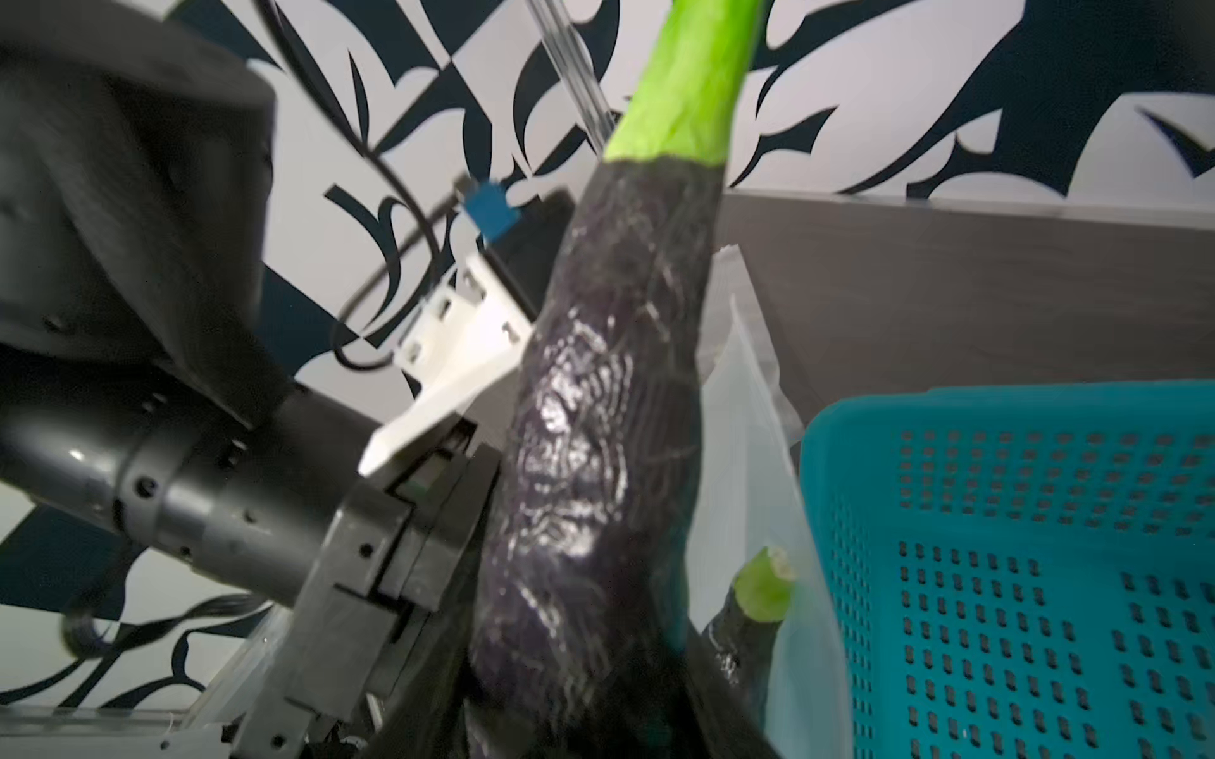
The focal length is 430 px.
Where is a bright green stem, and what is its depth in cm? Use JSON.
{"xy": [677, 122], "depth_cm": 6.3}
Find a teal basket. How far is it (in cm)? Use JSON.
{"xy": [1010, 515], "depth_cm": 25.8}
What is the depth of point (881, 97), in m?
0.40
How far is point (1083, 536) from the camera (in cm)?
24.6
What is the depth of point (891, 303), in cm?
38.6
